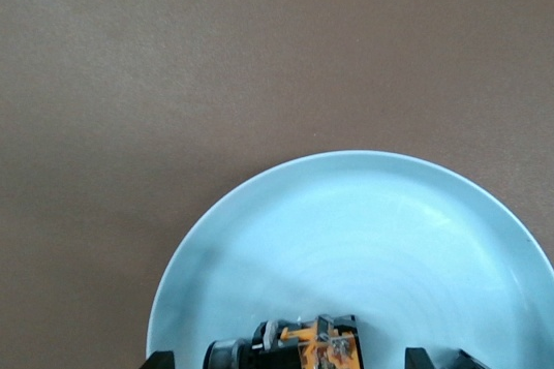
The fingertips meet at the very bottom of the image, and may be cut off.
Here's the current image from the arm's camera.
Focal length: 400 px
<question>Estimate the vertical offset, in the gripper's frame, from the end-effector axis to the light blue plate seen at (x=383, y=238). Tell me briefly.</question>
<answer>Move 4.6 centimeters up.</answer>
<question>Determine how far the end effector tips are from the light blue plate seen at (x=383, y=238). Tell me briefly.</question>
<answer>Close to 6.6 centimeters.</answer>
